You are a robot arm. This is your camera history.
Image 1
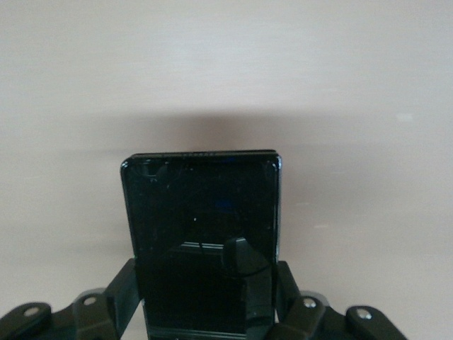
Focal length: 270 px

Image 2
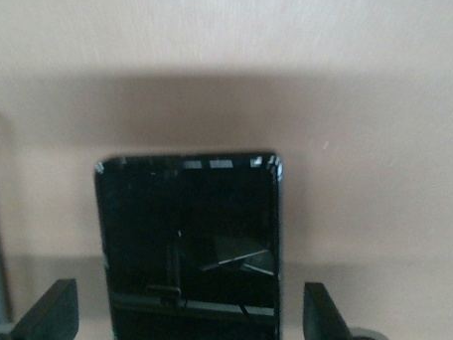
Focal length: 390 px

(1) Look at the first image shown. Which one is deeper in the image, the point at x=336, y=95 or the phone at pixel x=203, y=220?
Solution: point at x=336, y=95
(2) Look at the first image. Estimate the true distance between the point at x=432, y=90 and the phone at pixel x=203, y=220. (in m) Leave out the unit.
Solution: 0.178
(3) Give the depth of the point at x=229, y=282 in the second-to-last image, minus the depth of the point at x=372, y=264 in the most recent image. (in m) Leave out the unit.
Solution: -0.023
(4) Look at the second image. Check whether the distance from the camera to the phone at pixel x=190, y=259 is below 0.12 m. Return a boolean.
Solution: False
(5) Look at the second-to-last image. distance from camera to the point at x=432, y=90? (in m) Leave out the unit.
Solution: 0.183
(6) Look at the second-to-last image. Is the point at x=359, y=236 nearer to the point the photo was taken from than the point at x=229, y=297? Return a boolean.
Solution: False
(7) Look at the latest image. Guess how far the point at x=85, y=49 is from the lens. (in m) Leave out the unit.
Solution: 0.138
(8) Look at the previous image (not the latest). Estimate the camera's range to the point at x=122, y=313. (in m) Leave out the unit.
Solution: 0.127
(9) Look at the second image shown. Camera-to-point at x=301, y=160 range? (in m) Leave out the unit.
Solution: 0.148
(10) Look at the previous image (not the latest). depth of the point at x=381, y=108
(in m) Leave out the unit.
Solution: 0.186
